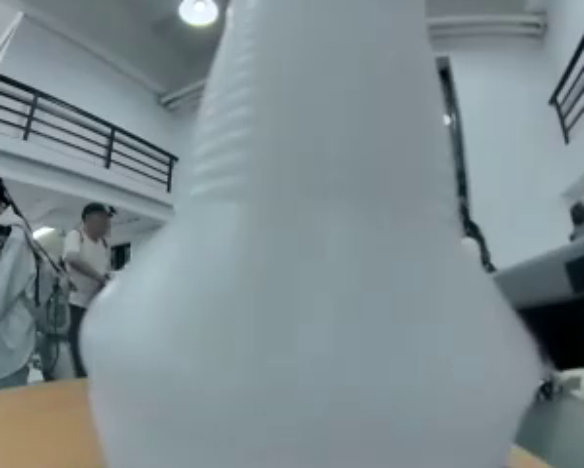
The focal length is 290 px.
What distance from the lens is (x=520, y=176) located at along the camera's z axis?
104.88 inches

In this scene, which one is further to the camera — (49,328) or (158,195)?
(158,195)

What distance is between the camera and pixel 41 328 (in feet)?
3.058

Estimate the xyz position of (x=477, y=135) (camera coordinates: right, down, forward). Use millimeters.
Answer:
(1926, -1121, 2933)

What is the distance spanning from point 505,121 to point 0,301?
4.176 metres

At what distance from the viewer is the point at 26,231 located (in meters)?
1.007

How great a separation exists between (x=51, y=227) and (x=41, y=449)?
164.86 inches

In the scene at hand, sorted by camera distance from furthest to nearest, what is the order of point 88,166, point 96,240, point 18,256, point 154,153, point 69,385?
point 154,153, point 88,166, point 96,240, point 18,256, point 69,385

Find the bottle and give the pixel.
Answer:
[306, 312]

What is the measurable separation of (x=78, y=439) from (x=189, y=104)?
477.4 cm

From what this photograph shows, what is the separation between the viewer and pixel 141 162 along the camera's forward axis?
3732 millimetres

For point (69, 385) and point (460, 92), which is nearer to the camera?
point (69, 385)

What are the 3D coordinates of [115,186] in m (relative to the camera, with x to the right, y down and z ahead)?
(-2.015, -0.646, 3.194)

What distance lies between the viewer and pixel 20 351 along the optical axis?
0.832 meters

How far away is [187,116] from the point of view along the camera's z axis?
4401 millimetres

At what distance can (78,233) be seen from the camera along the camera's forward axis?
171.2cm

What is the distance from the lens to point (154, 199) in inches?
146.07

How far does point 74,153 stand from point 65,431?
11.916ft
